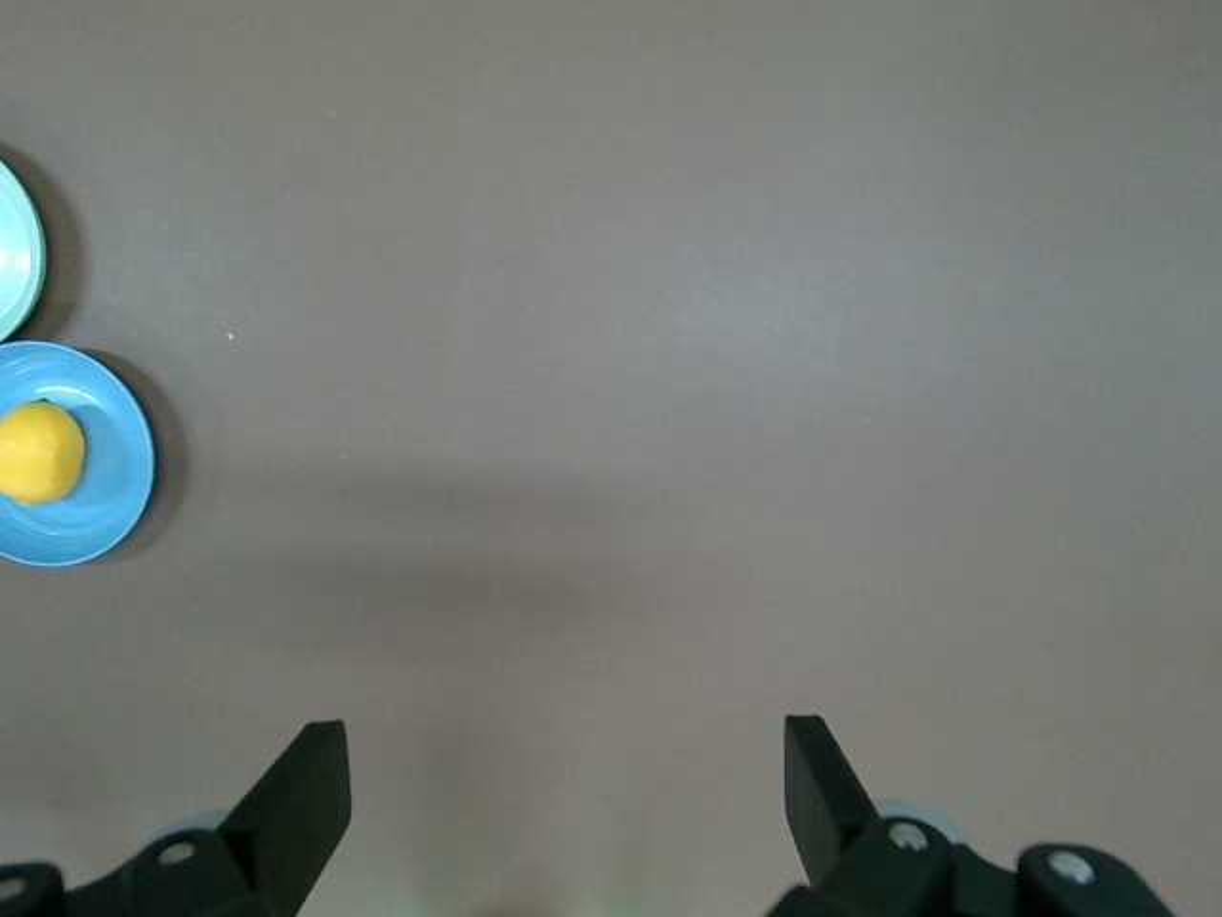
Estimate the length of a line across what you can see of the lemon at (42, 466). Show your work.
True size ≈ 8.9 cm
Endpoints: (42, 400), (42, 503)
Size in pixels = 503 - 400 = 103 px
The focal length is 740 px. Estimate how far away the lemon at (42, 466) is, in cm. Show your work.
Distance from the camera = focal length · true size / size in pixels = 740 · 8.9 / 103 = 63.9 cm
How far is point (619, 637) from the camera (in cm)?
67.2
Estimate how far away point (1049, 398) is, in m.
0.631
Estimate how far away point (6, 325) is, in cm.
63.9
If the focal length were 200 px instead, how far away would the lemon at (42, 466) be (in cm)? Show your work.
Distance from the camera = focal length · true size / size in pixels = 200 · 8.9 / 103 = 17.3 cm
